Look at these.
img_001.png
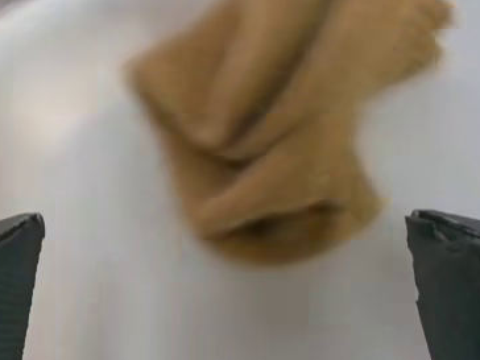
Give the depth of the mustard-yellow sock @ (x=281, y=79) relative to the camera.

Maybe 5.0 in.

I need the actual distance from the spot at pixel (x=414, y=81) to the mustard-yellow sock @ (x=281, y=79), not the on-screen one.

Somewhere around 2.9 in.

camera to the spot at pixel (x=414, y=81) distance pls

Its depth is about 7.2 in.

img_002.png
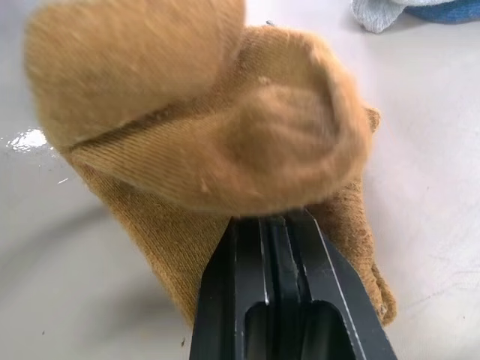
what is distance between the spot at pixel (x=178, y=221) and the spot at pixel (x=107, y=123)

It comes to 1.3 in.

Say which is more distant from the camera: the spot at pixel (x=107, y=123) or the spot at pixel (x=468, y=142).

The spot at pixel (x=468, y=142), by depth.

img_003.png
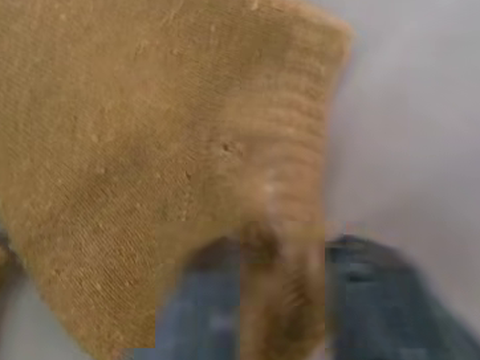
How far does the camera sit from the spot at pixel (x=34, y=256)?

Roughly 4.4 in from the viewpoint.

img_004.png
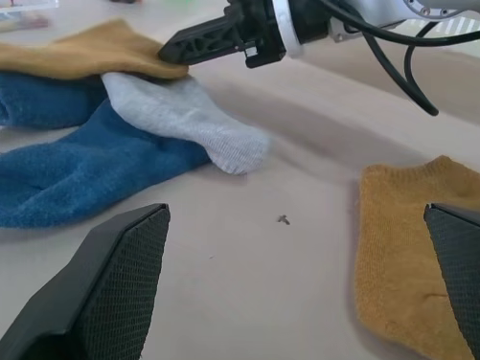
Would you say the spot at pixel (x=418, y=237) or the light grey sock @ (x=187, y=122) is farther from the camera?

The light grey sock @ (x=187, y=122) is more distant.

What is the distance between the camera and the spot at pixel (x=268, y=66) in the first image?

4.9 in.

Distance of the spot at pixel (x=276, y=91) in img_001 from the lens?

Roughly 5.0 in.

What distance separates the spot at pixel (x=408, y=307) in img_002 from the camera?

About 3.9 in from the camera.

